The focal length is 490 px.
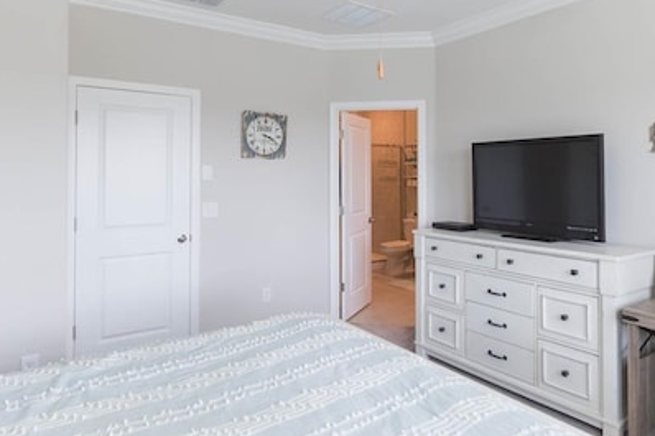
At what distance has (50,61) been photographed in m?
2.73

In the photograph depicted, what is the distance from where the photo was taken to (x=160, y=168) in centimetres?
371

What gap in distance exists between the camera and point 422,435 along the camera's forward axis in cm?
130

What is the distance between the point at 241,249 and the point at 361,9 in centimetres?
211

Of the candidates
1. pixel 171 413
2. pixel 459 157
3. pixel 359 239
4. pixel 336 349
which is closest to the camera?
pixel 171 413

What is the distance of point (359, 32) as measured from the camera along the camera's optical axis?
408cm

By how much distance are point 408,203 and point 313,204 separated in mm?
3166

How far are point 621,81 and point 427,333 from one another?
2.17 meters

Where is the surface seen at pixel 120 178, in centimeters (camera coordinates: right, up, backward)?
(-143, 29, -359)

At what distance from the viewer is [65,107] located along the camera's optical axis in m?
2.79

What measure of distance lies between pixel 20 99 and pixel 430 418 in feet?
8.42

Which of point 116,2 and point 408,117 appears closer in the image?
point 116,2

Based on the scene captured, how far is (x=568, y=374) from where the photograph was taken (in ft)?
8.83

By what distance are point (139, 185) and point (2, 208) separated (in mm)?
1026

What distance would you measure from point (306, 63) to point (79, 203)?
2089 mm

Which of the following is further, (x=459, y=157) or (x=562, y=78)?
(x=459, y=157)

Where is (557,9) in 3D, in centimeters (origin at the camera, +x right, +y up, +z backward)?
(156, 142, -306)

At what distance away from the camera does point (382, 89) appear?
13.8 feet

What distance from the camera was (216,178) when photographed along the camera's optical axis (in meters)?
3.92

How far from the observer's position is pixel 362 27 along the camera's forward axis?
12.9 feet

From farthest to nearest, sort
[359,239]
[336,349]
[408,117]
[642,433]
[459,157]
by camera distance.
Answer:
[408,117]
[359,239]
[459,157]
[642,433]
[336,349]

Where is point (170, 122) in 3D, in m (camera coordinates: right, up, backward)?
(-1.15, 0.72, -3.72)

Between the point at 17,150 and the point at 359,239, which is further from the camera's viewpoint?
the point at 359,239
